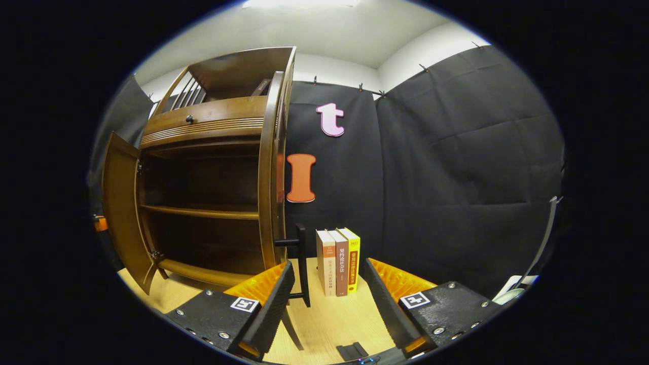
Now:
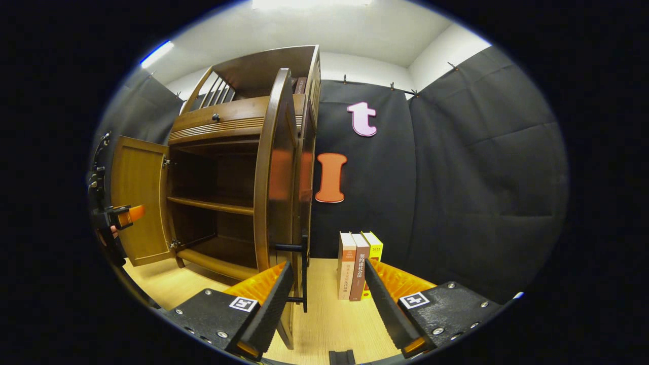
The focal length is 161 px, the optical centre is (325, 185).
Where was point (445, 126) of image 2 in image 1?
[412, 125]
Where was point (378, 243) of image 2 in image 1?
[355, 237]
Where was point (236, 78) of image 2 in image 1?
[209, 78]
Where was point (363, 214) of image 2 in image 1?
[335, 211]
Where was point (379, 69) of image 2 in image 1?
[349, 70]
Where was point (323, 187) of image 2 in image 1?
[294, 187]
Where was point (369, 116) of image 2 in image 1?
[337, 117]
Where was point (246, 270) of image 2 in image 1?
[231, 276]
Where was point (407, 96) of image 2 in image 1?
[375, 97]
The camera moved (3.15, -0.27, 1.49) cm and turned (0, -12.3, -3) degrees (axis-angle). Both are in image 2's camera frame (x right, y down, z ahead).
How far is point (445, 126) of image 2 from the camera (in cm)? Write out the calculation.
In image 1: (412, 125)
Lens distortion: too large to triangulate
Estimated depth ≈ 72.3 cm
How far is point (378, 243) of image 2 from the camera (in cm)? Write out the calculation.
In image 1: (355, 237)
Lens distortion: too large to triangulate
Estimated depth ≈ 47.4 cm
